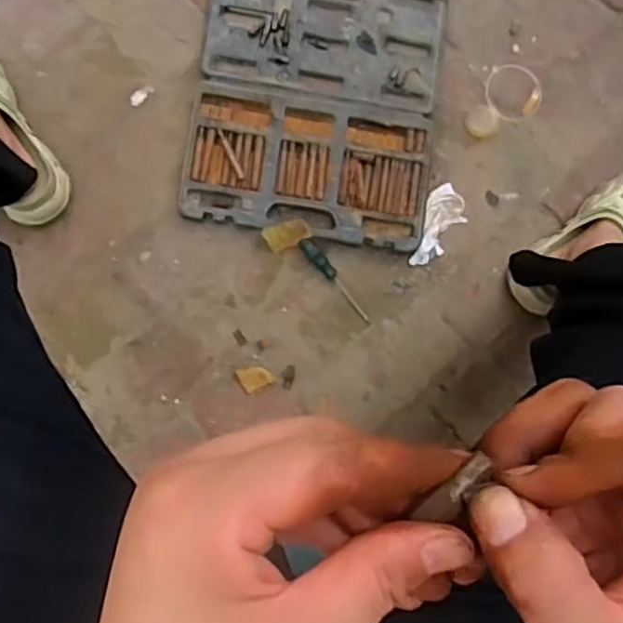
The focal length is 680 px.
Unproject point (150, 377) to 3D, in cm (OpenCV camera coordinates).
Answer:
(-21.5, 8.8, 90.0)

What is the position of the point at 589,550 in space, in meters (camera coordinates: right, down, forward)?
(0.091, 0.078, 0.228)

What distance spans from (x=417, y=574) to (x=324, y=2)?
3.073 ft

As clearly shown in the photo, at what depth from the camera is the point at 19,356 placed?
52.6 centimetres

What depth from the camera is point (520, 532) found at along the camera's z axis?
183mm

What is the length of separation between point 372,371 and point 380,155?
29.9 cm

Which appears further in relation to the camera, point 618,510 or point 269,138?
point 269,138

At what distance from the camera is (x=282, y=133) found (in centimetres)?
93.9

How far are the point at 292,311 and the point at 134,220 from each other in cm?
25.3

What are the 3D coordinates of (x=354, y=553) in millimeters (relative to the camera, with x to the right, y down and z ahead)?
(12, 66, 188)

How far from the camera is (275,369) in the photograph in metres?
0.93

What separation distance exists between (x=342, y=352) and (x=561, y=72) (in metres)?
0.53

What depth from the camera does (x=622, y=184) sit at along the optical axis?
3.167 feet

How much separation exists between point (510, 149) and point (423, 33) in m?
0.21

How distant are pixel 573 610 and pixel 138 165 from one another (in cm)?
87.4

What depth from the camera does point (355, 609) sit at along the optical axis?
0.18m

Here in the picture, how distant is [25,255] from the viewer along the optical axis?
35.25 inches

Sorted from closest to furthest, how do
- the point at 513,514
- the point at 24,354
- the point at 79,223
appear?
the point at 513,514, the point at 24,354, the point at 79,223

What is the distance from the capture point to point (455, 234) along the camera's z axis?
992mm

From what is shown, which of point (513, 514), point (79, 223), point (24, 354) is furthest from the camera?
point (79, 223)

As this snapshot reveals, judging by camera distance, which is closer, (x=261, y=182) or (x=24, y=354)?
(x=24, y=354)

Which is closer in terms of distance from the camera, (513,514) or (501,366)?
(513,514)

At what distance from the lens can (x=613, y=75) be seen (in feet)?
3.38
